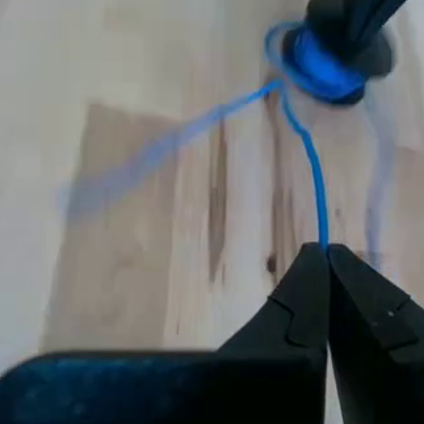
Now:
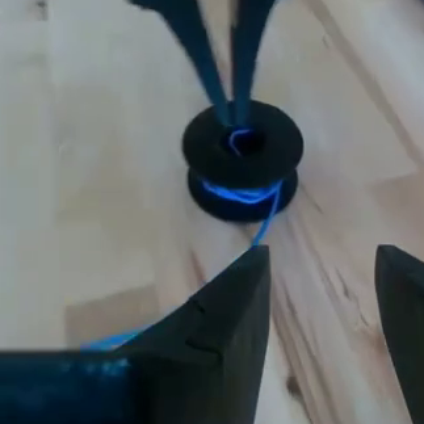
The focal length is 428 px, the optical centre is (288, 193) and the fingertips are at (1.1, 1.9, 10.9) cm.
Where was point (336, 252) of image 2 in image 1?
[340, 178]
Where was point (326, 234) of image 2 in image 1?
[337, 159]
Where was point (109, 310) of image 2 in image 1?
[133, 128]
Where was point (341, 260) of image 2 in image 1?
[342, 186]
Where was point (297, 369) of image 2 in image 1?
[279, 250]
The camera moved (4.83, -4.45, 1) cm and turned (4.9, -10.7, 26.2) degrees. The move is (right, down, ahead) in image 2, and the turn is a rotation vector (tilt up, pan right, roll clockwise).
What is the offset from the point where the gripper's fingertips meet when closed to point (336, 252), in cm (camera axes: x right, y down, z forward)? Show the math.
In image 1: (340, 178)
Lens distortion: small
With the camera's turn undone = (340, 178) rotated by (-4.9, 10.7, -26.2) degrees = (417, 173)
Parallax in x = 417 - 336 = 81 px
Pixels from centre = 417 - 288 = 129 px
Depth = (focal length * move right - pixels from centre * move ahead) / parallax = (428 * 4.83 - 129 * 1) / 81 = (2067.24 - 129) / 81 = 1938.24 / 81 = 23.9 cm
Right of the camera = (x - centre x) * depth / focal length = (336 - 288) * 23.9 / 428 = 2.7 cm
Down from the camera = (y - centre y) * depth / focal length = (252 - 193) * 23.9 / 428 = 3.3 cm
Offset = (right, down, depth) - fingertips = (2.7, 3.3, 23.9) - (1.1, 1.9, 10.9) = (1.6, 1.4, 13.0) cm
Between the fingers? no
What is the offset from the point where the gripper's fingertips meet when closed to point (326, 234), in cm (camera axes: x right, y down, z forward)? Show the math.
In image 1: (337, 159)
Lens distortion: small
With the camera's turn undone = (337, 159) rotated by (-4.9, 10.7, -26.2) degrees = (405, 157)
Parallax in x = 405 - 326 = 79 px
Pixels from centre = 405 - 288 = 117 px
Depth = (focal length * move right - pixels from centre * move ahead) / parallax = (428 * 4.83 - 117 * 1) / 79 = (2067.24 - 117) / 79 = 1950.24 / 79 = 24.7 cm
Right of the camera = (x - centre x) * depth / focal length = (326 - 288) * 24.7 / 428 = 2.2 cm
Down from the camera = (y - centre y) * depth / focal length = (234 - 193) * 24.7 / 428 = 2.4 cm
Offset = (right, down, depth) - fingertips = (2.2, 2.4, 24.7) - (1.1, 1.9, 10.9) = (1.1, 0.5, 13.8) cm
Between the fingers? no
